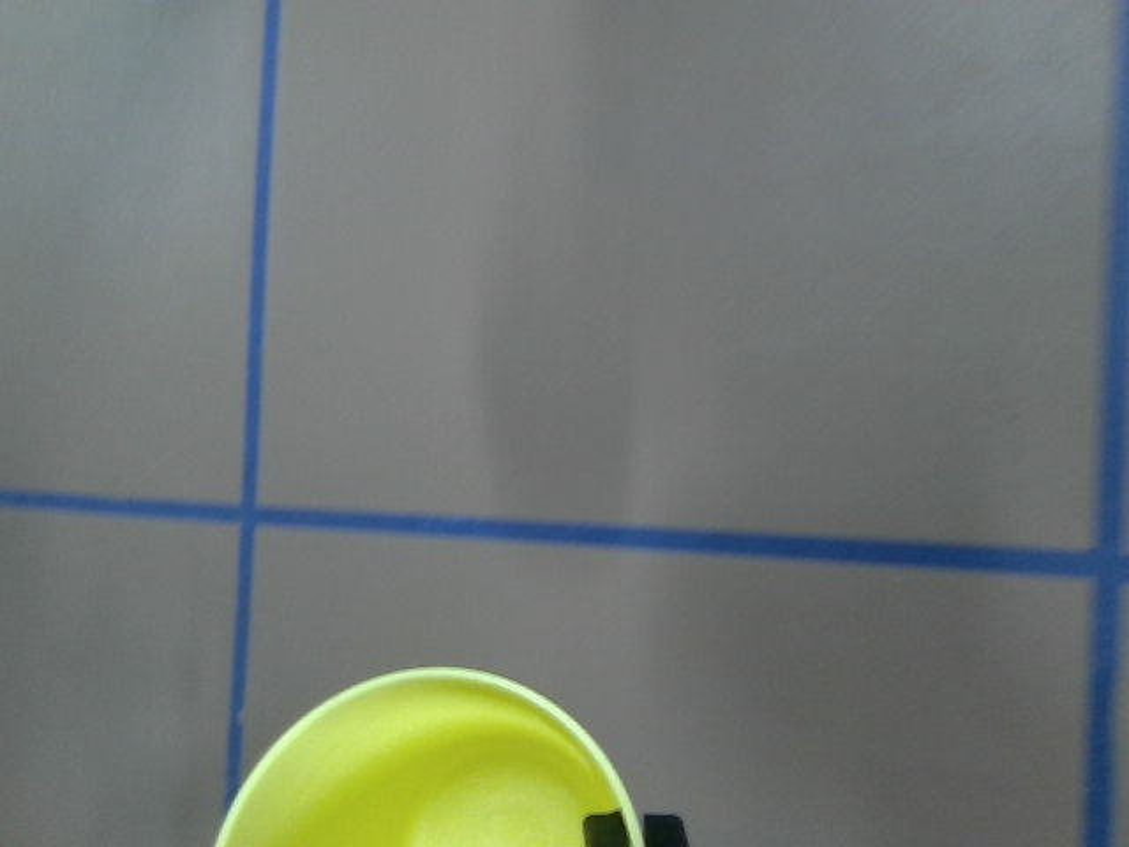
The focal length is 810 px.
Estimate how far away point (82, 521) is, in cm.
47.5
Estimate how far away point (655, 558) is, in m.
0.351
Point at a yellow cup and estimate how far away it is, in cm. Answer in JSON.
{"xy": [426, 757], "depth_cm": 19.2}
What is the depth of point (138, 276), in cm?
46.6
